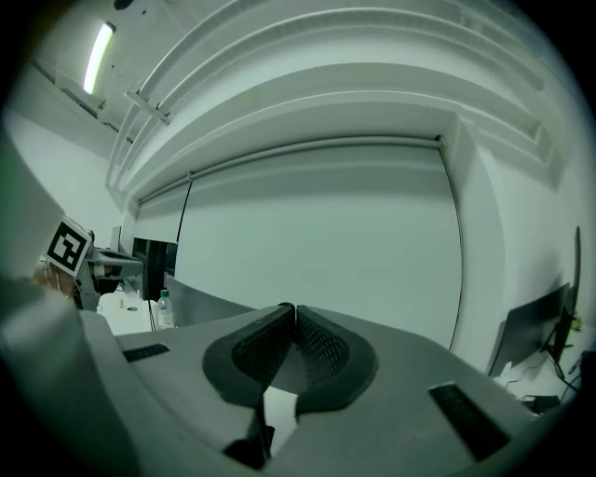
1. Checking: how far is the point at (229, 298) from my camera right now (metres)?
0.677 m
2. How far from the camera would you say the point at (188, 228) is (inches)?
35.2 in
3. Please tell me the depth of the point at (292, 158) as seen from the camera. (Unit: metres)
0.707 m
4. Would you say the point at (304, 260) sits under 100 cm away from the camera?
Yes
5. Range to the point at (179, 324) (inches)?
16.7 in
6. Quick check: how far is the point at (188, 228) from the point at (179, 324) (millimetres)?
712 mm
